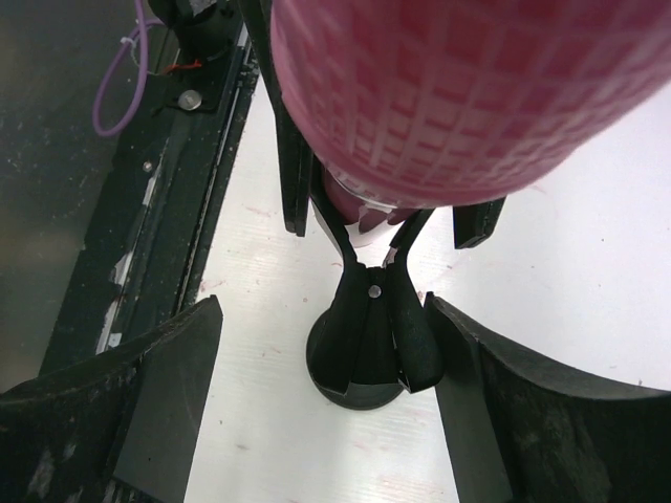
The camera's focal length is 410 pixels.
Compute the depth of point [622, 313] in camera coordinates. 423 mm.
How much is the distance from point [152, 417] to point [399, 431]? 346 mm.
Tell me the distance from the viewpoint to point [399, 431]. 397 mm.
